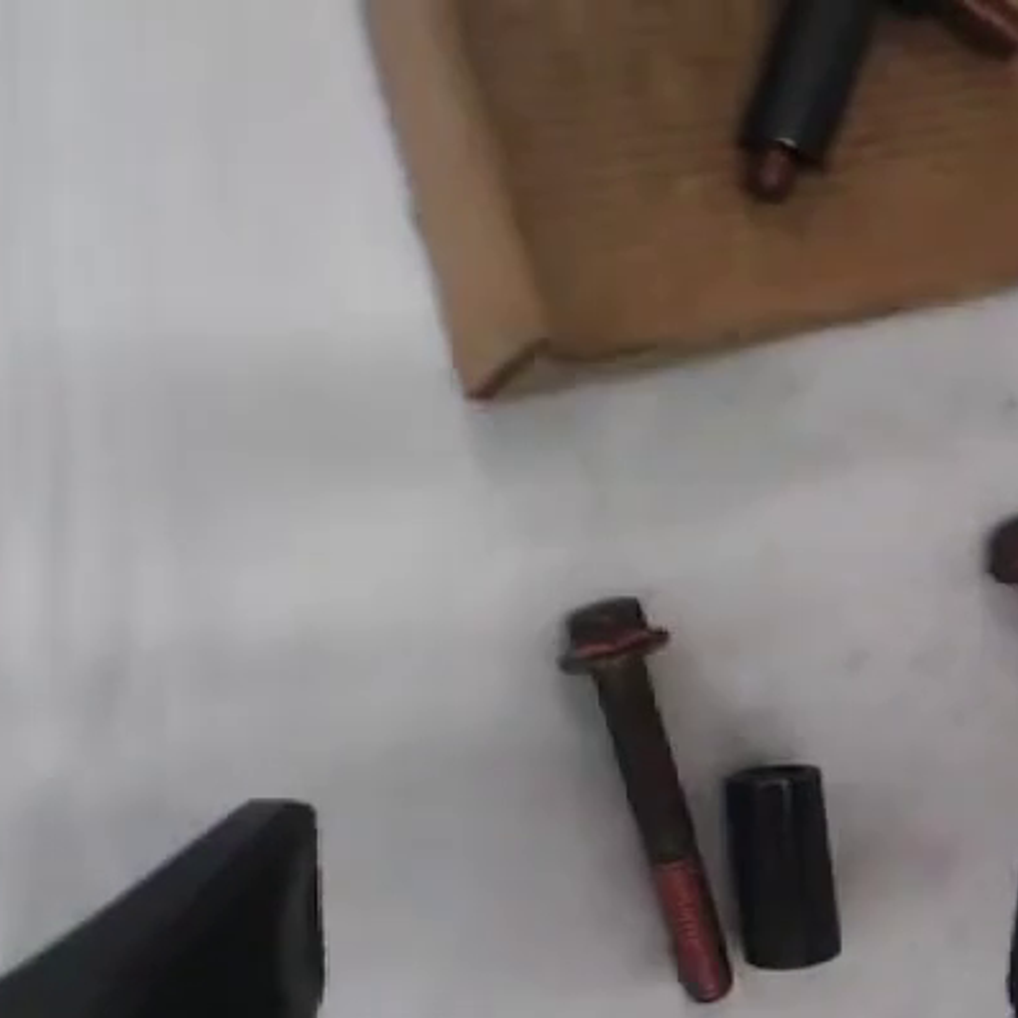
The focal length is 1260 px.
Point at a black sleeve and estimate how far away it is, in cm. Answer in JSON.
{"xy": [781, 863], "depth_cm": 22.0}
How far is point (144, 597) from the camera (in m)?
0.202
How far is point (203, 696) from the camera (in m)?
0.204
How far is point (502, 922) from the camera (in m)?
0.217
